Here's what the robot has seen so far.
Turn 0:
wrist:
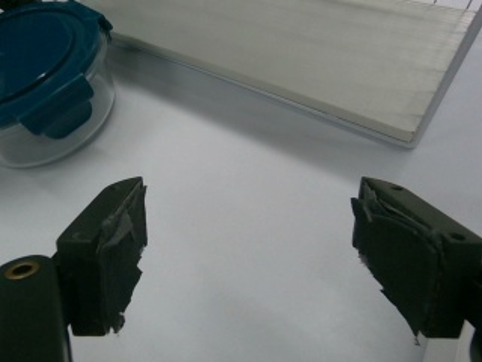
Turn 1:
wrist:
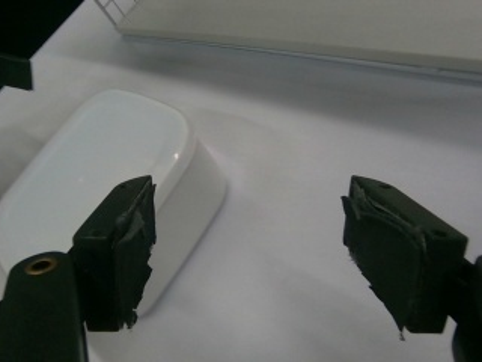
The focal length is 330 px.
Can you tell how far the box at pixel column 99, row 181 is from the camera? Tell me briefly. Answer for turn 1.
17.8 cm.
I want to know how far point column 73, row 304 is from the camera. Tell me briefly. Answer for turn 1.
Around 5.6 cm.
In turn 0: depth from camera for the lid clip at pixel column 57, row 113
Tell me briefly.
21.7 cm, roughly.
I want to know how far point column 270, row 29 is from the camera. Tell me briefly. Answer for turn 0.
Roughly 30.3 cm from the viewpoint.
